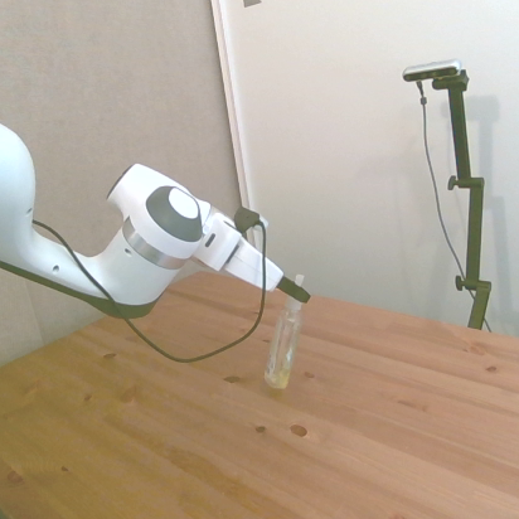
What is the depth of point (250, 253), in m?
0.690
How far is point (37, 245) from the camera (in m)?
0.551
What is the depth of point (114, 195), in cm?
67.8
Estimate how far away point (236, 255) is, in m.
0.692
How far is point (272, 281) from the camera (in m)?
0.700
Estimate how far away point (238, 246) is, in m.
0.696
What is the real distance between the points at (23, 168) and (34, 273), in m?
0.140
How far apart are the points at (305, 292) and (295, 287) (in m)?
0.023
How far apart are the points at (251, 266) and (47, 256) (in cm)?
25.9
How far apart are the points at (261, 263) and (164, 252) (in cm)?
14.2
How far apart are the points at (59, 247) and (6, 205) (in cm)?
13.7
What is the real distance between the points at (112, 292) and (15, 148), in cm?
22.4
